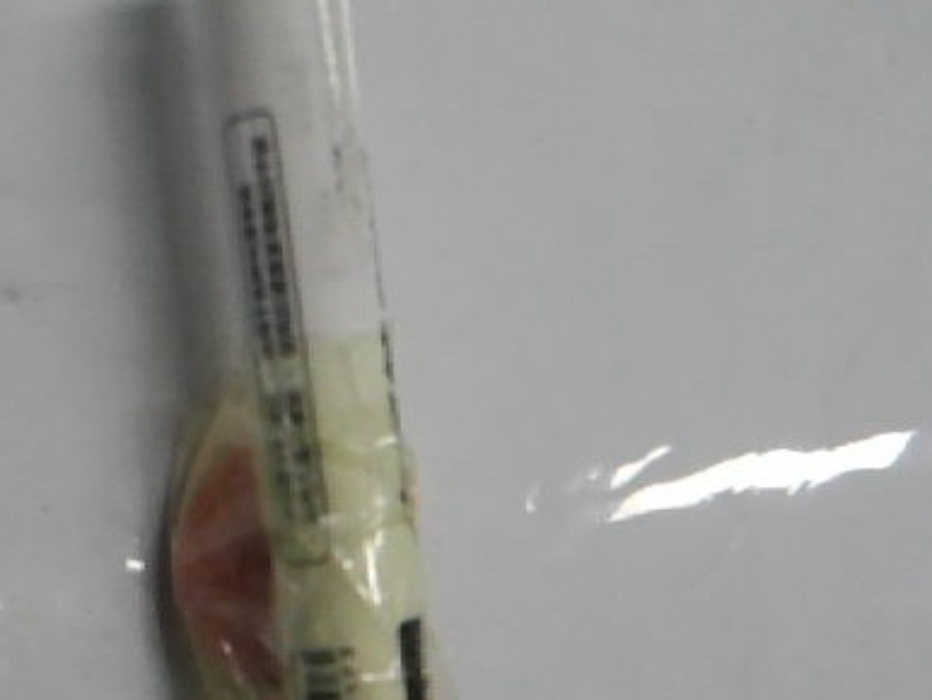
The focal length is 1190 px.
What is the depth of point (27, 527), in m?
0.12
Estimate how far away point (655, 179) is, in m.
0.15
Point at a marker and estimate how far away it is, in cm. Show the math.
Position in the image: (339, 525)
Endpoints: (275, 575), (419, 558)
Apparent size = sqrt((419 - 275)^2 + (575 - 558)^2) = 145 px
Actual size: about 1.5 cm
Depth = focal length * actual size / apparent size = 1190 * 1.5 / 145 = 12.3 cm
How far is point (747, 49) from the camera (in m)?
0.16
